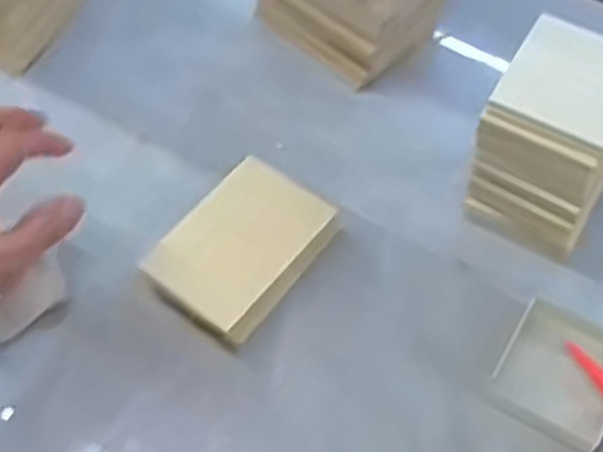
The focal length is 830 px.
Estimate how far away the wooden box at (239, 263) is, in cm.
53.7
